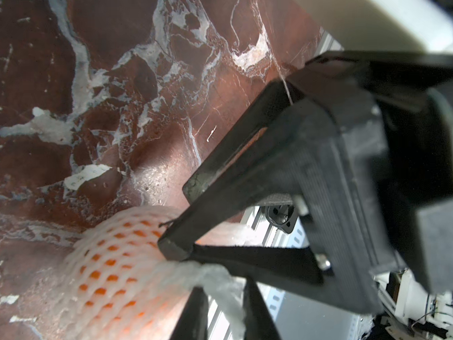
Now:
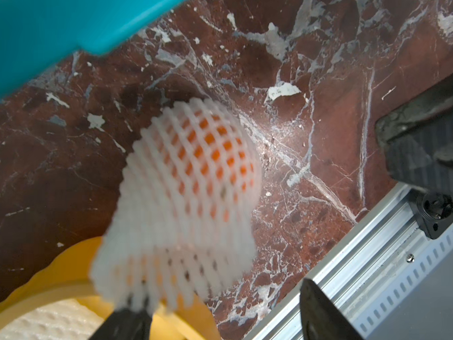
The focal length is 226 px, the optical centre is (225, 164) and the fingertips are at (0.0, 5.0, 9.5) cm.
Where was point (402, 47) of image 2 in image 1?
[209, 90]
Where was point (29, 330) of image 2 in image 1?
out of view
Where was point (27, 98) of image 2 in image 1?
out of view
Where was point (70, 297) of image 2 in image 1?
out of view
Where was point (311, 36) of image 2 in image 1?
[102, 107]
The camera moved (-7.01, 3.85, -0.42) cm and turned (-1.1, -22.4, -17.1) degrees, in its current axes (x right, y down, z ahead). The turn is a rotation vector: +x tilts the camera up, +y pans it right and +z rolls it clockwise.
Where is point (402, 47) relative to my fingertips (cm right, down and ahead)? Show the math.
Match in image 1: (209, 90)
Lens distortion: small
With the camera's turn undone = (209, 90) rotated by (1.1, 22.4, 17.1) degrees = (325, 92)
Parallax in x = 325 - 402 = -77 px
Pixels from centre = 325 - 225 = 100 px
Depth = (focal length * move right - pixels from centre * move ahead) / parallax = (226 * (-7.01) - 100 * (-0.42)) / (-77) = (-1584.26 - (-42)) / (-77) = -1542.26 / (-77) = 20.0 cm
Right of the camera ~ 15.8 cm
Down from the camera ~ -9.8 cm
Offset = (right, down, depth) - fingertips = (15.8, -9.8, 20.0) - (0.0, 5.0, 9.5) = (15.8, -14.8, 10.5) cm
Between the fingers? no
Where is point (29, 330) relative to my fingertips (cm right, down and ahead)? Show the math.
Match in image 1: out of view, so can't triangulate
Depth ~ 12.3 cm
Right of the camera ~ -10.7 cm
Down from the camera ~ 8.5 cm
Offset = (right, down, depth) - fingertips = (-10.7, 8.5, 12.3) - (0.0, 5.0, 9.5) = (-10.7, 3.5, 2.8) cm
Between the fingers? no
